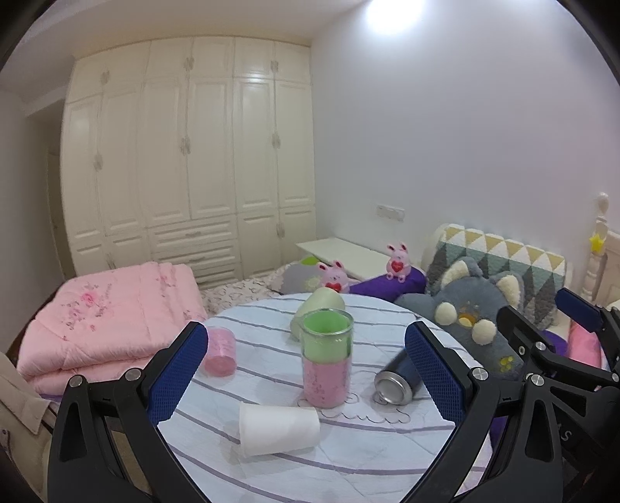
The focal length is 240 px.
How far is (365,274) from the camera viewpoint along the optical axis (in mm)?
1314

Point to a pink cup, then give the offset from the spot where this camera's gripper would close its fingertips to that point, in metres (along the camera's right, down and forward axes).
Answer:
(220, 350), offset (-0.132, 0.115, 0.204)

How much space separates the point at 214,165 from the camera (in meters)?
1.761

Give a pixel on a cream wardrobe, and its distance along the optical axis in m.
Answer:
[186, 155], 1.629 m

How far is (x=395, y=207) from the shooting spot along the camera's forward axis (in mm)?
1456

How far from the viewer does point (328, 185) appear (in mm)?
2053

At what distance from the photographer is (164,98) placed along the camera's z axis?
4.514 ft

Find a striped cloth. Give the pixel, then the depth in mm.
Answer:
(349, 457), 201 mm

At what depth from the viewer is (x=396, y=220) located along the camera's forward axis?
4.811ft

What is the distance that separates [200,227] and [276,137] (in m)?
1.029

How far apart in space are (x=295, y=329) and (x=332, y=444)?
0.230 meters

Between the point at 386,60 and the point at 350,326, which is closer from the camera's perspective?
the point at 350,326

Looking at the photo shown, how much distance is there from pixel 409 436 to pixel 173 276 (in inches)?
54.16

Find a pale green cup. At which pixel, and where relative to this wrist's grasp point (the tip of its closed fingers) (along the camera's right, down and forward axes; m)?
[321,298], offset (0.032, 0.049, 0.325)

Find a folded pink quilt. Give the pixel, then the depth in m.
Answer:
(105, 321), 0.669 m

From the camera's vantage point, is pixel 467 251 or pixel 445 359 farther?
pixel 467 251

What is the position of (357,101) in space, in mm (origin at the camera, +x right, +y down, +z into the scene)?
(394, -1154, 1509)

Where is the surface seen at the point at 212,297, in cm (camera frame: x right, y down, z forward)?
(-61.0, 28.1, 147.3)

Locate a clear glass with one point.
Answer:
(328, 362)

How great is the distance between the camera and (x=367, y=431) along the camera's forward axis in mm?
236

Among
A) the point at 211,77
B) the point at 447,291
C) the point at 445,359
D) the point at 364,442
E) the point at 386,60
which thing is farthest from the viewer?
the point at 211,77

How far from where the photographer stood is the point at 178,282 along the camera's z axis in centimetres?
120.4

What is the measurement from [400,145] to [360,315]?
1229 mm
